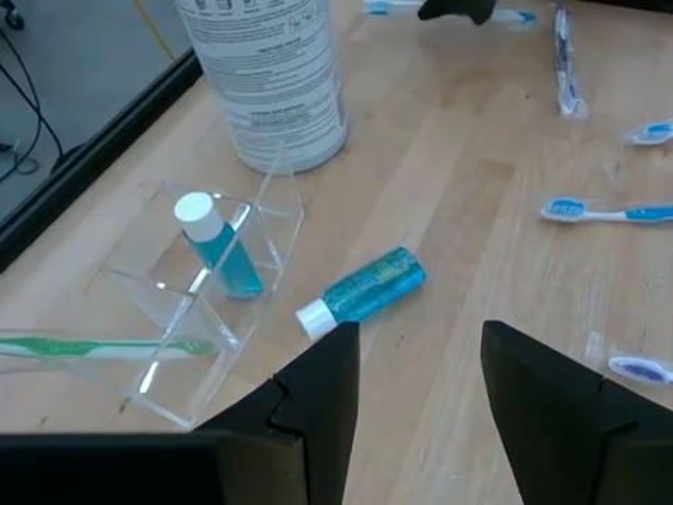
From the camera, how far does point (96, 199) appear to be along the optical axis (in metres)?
0.417

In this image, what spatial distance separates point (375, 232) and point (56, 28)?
269.9 cm

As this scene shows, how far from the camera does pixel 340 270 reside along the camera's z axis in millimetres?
340

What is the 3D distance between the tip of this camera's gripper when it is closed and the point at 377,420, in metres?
0.186

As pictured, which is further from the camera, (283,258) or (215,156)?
(215,156)

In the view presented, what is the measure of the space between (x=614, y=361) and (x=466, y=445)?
10.6 centimetres

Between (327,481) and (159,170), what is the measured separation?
40.5 centimetres

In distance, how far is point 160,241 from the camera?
37.9 centimetres

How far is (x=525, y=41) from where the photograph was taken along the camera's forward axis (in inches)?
18.46

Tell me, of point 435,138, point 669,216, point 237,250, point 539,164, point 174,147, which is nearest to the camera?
point 237,250

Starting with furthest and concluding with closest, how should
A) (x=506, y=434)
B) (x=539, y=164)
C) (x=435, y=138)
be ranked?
(x=435, y=138) → (x=539, y=164) → (x=506, y=434)

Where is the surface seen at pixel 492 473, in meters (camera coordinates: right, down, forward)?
(0.089, 0.125, 0.248)

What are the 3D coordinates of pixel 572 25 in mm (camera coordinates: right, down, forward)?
(258, -247, 473)

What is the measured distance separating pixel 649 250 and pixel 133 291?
0.383 metres

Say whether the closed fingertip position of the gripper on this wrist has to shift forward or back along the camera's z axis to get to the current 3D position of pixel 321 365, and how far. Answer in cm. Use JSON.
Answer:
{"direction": "back", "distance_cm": 2.8}

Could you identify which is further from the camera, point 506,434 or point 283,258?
point 283,258

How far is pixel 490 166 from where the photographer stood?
14.84 inches

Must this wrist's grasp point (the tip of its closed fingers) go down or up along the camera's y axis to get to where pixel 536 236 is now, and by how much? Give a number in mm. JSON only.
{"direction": "up", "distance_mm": 32}

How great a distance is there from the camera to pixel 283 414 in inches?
2.51

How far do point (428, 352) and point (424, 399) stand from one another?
0.101 feet

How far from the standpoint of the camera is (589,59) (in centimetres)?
44.0

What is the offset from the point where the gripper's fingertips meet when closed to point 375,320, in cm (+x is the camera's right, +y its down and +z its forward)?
(0.7, 2.7, 20.5)

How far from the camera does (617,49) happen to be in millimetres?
442

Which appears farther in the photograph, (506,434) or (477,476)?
(477,476)

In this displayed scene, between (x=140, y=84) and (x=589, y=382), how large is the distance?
2.255 meters

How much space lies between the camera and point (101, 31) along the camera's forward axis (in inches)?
91.02

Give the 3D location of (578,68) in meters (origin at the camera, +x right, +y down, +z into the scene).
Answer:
(0.242, -0.185, 0.434)
